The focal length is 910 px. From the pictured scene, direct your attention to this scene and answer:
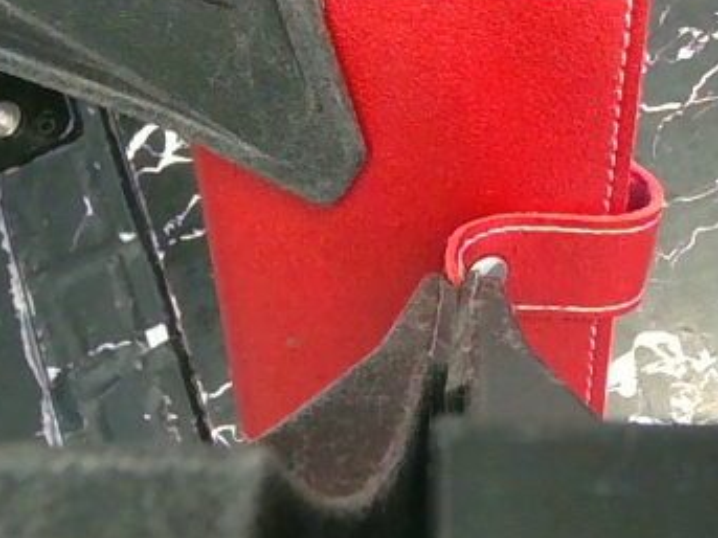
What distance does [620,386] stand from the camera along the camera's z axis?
1.340ft

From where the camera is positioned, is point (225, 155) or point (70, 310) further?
point (70, 310)

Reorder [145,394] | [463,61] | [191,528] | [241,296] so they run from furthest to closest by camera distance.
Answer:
[145,394]
[241,296]
[463,61]
[191,528]

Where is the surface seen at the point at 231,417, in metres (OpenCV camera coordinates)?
(-0.057, 0.068, 0.446)

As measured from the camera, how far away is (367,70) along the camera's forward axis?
0.14 metres

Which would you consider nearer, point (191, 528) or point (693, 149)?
point (191, 528)

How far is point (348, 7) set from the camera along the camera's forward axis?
0.13 metres

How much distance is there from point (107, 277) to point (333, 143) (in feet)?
1.17

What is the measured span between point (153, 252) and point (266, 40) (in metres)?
0.36

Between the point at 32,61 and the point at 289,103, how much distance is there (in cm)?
3.6

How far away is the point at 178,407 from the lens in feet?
1.50

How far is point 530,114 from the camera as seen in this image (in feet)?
0.45

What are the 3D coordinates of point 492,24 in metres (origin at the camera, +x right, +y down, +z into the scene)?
(0.020, -0.036, 0.131)

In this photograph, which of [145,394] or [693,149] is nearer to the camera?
[693,149]

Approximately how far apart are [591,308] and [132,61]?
0.275 ft

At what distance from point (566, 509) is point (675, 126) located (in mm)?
428

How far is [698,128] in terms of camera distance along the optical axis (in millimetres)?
423

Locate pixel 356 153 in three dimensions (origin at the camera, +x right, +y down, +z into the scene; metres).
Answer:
(0.000, -0.018, 0.143)

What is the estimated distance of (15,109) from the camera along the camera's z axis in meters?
0.50

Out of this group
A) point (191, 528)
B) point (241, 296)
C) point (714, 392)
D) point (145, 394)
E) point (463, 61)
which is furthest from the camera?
point (145, 394)

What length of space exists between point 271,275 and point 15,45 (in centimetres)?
5.7

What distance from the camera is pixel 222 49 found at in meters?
0.14

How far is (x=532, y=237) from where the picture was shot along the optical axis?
0.15 metres
